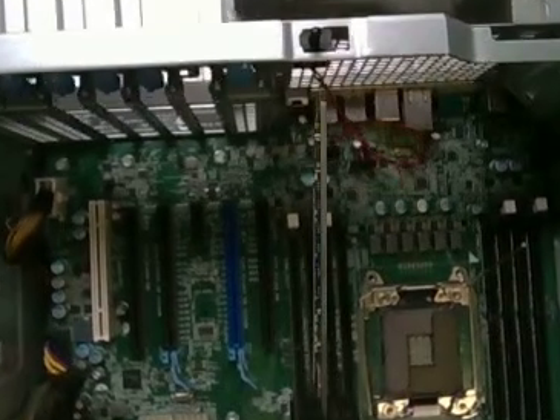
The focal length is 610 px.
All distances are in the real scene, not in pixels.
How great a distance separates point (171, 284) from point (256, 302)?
0.055 metres

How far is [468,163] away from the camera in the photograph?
0.393 meters

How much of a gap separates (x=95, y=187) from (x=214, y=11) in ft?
0.475

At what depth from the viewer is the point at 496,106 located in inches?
14.59

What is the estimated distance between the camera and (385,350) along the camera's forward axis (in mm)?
386

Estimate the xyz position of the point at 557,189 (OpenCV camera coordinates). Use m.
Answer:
(0.176, -0.013, 0.382)

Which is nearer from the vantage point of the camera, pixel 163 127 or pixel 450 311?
pixel 163 127

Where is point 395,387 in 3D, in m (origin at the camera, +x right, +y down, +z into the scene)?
(0.073, 0.112, 0.385)

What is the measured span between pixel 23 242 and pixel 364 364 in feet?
0.708

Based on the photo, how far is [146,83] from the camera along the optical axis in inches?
10.66

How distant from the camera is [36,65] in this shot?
0.770 ft

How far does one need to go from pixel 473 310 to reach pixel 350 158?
12.5 centimetres

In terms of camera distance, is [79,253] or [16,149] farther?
[79,253]

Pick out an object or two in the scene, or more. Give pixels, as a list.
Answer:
- ram (319, 276)

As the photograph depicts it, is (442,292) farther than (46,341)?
Yes

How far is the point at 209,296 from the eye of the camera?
0.385 m

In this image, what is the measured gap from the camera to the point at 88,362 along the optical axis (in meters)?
0.377

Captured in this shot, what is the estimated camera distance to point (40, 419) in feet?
0.984
